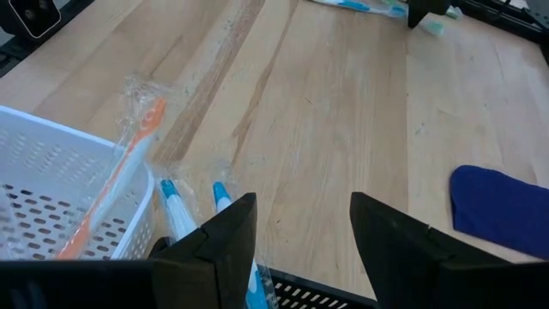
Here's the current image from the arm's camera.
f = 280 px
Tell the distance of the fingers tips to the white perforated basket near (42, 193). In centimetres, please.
21.9 cm
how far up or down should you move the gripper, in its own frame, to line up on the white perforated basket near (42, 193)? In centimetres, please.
down 4.7 cm
